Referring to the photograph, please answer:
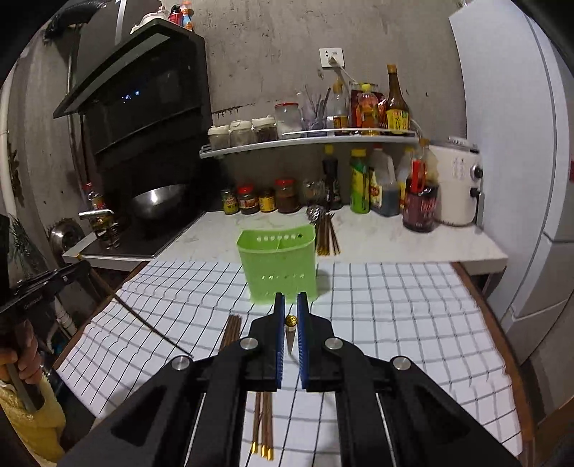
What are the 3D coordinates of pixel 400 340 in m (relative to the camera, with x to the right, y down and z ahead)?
(0.186, 0.158, 0.315)

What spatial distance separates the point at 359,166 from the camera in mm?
723

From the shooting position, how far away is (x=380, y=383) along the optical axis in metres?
0.061

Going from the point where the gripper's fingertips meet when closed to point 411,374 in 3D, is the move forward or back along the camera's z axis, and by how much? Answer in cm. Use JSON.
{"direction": "back", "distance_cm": 7.2}

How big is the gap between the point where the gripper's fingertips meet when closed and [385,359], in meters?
0.259

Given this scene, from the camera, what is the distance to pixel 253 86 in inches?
27.59

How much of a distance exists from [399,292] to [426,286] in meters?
0.071

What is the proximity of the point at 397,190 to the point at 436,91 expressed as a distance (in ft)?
1.571

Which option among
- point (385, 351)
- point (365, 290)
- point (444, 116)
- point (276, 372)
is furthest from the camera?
point (444, 116)

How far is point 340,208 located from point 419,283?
49.9 centimetres

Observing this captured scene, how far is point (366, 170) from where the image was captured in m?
0.723

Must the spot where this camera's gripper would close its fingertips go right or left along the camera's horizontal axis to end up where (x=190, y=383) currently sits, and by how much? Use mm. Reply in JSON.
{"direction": "left", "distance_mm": 35}

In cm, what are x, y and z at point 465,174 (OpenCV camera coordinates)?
(56.8, -23.0, 52.2)

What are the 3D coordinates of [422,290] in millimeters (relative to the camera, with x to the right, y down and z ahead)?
(282, 95, 404)

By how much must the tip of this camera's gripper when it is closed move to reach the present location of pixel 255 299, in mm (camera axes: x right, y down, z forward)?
(-70, 73, 310)

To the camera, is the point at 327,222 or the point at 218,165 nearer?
the point at 327,222

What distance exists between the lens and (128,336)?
0.356 m

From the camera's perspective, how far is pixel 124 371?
0.913 feet

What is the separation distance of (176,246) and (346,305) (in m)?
0.625

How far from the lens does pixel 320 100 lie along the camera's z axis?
624 mm

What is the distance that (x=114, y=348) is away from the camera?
0.319 m

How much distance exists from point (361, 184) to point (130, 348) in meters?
0.837

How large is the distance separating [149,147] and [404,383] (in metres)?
1.194

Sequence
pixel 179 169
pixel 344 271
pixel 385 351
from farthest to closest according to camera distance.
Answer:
pixel 179 169
pixel 344 271
pixel 385 351

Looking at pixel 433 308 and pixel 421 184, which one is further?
pixel 421 184

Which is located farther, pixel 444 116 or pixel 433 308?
pixel 444 116

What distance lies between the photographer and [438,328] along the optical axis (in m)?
0.312
